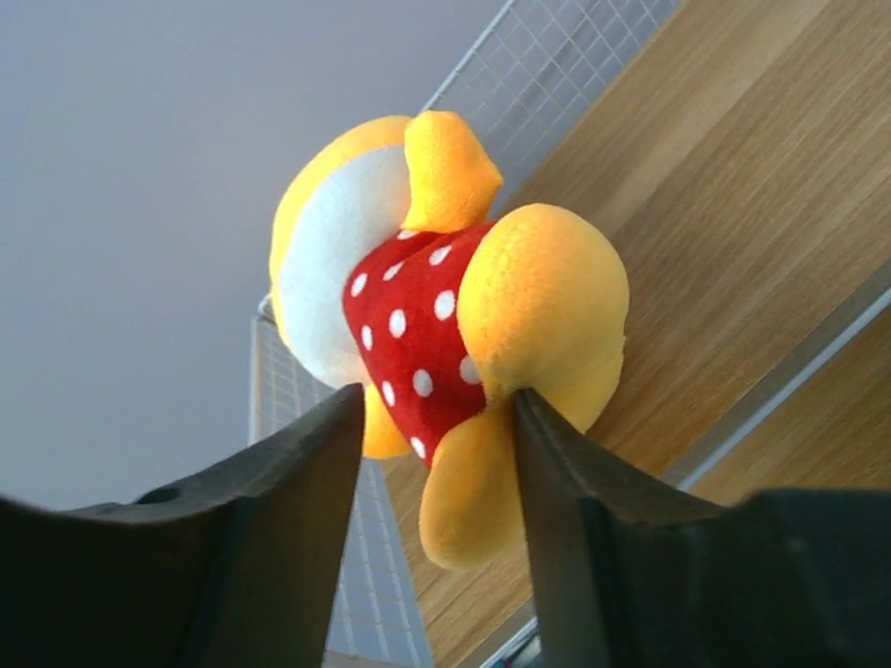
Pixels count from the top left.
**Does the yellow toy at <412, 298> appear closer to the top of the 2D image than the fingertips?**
yep

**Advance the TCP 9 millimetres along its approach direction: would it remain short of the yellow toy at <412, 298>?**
yep

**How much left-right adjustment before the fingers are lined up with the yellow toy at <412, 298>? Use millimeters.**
7 millimetres left

